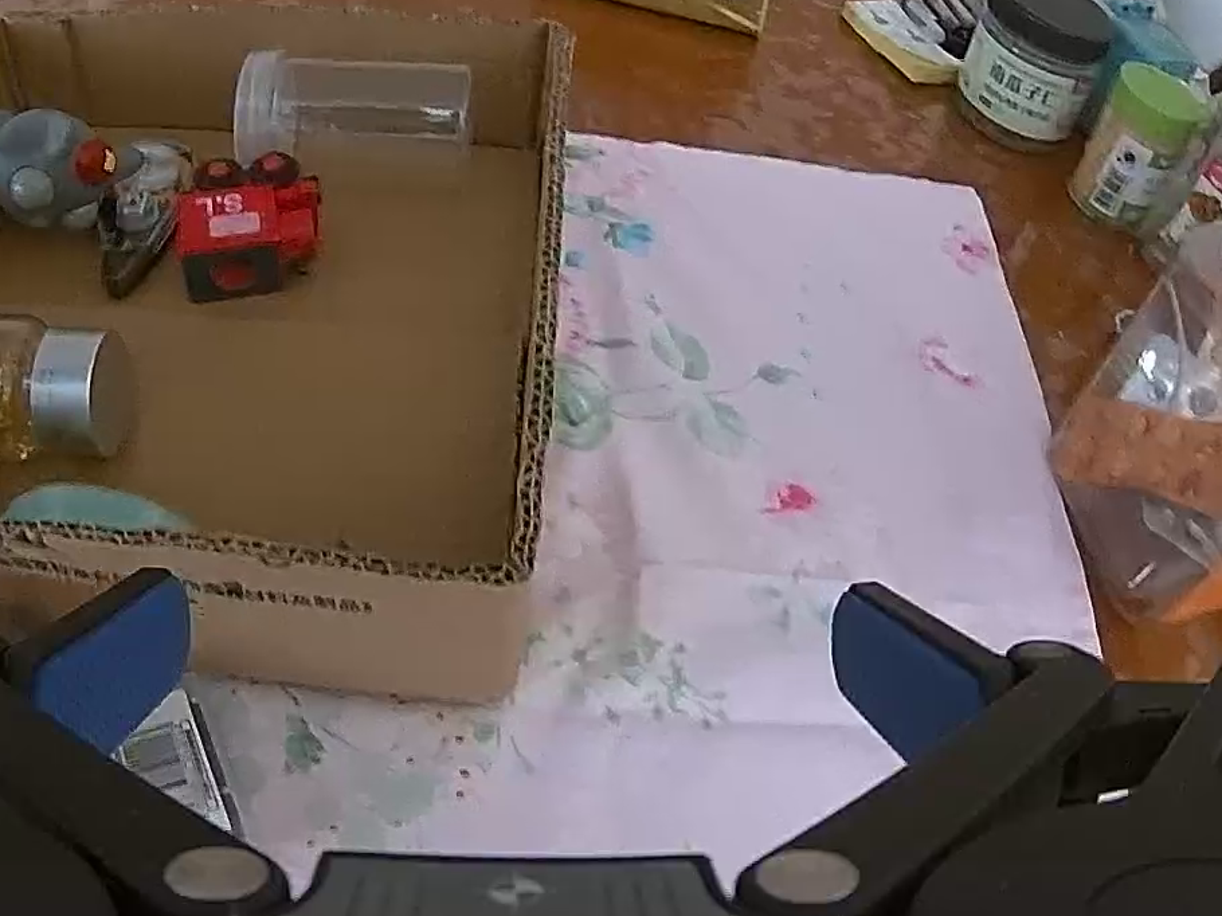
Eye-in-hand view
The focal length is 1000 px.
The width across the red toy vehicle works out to 5cm.
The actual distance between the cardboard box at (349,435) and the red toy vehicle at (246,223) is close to 8cm.
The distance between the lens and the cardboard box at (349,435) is 31cm.
